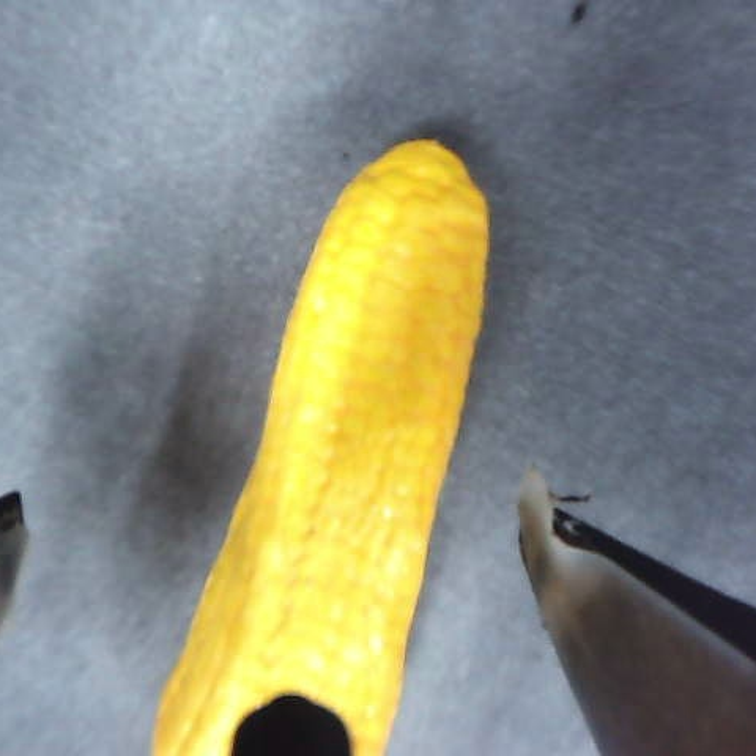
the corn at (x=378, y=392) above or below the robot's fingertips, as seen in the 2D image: above
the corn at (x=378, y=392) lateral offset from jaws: 1.6 centimeters to the right
